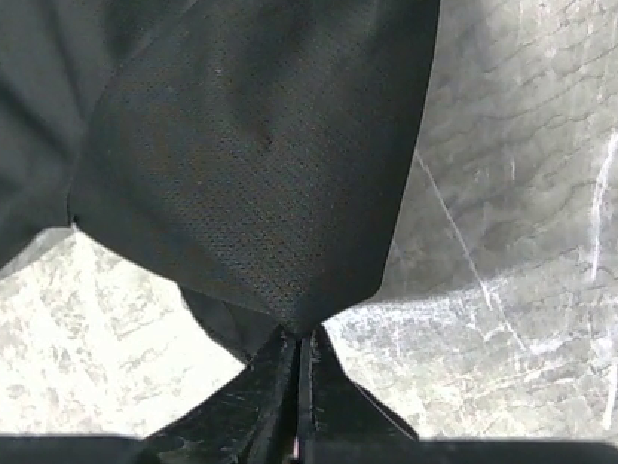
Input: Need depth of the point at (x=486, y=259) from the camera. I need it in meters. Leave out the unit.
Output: 0.198
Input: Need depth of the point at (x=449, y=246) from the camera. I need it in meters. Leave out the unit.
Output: 0.201
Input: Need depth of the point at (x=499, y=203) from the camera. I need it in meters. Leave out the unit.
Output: 0.191
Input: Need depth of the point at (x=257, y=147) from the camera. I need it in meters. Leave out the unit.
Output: 0.147
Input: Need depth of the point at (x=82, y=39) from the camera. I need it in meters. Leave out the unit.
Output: 0.235
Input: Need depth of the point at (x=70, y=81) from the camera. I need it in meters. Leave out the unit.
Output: 0.246
